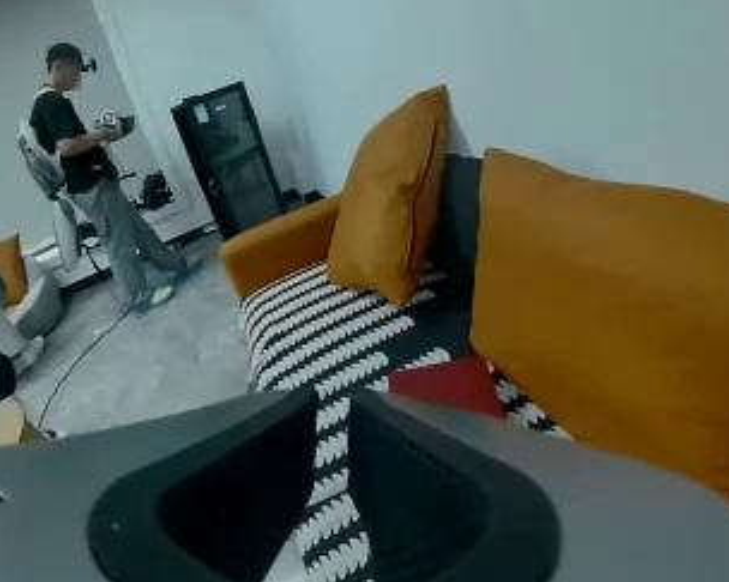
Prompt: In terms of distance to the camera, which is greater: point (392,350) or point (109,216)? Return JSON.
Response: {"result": "point (109,216)"}

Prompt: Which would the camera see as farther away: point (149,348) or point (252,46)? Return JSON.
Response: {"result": "point (252,46)"}

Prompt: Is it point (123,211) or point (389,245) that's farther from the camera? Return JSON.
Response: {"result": "point (123,211)"}

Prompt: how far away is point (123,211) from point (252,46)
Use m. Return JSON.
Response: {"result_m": 1.54}

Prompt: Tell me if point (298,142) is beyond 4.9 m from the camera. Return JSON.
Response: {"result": false}

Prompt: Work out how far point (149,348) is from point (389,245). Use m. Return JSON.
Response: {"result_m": 1.50}

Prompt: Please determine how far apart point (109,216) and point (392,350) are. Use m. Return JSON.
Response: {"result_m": 1.84}

